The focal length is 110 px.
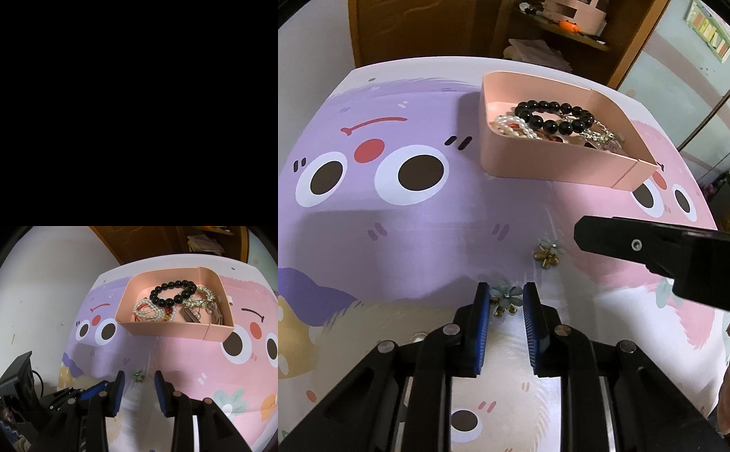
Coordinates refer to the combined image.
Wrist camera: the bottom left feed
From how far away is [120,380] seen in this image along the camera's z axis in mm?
96

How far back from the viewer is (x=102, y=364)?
20.2 centimetres

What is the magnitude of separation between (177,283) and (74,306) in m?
0.844

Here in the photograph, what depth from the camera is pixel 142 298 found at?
0.730 ft

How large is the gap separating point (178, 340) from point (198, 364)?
0.049m

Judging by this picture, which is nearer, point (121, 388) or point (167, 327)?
point (121, 388)

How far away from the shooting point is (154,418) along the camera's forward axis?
12.6 centimetres

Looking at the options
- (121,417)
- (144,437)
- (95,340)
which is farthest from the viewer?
(95,340)

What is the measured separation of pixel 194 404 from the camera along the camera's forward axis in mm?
65

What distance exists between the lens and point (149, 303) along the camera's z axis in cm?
19.1

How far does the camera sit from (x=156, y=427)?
0.119 meters

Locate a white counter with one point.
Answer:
(43, 299)

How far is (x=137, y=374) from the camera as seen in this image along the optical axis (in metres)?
0.165

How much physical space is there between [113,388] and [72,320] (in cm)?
85.9

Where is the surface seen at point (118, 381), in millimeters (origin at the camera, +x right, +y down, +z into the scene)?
(-19, 40, 94)

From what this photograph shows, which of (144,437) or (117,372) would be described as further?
(117,372)

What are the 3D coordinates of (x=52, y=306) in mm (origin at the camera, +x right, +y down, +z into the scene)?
(-626, -254, 565)

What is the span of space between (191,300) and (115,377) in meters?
0.185
